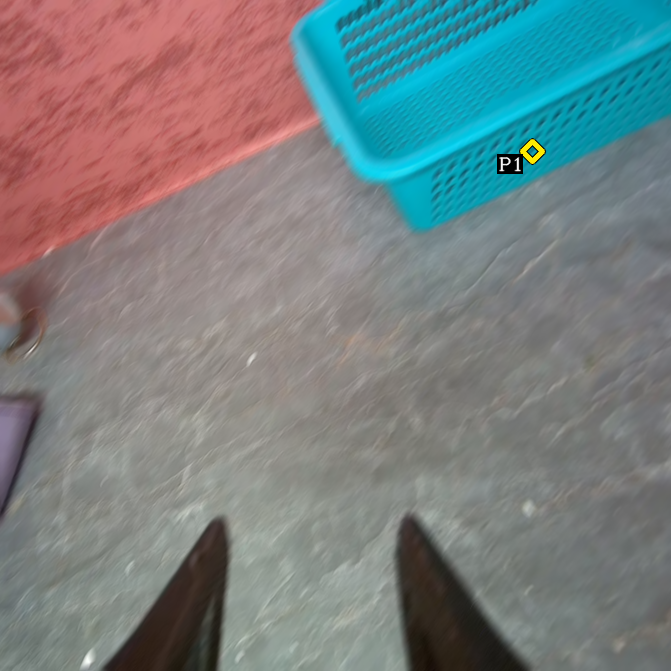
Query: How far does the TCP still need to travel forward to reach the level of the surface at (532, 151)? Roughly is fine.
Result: 247 millimetres
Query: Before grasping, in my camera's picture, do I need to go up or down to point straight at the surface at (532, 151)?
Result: up
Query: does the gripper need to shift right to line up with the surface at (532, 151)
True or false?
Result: true
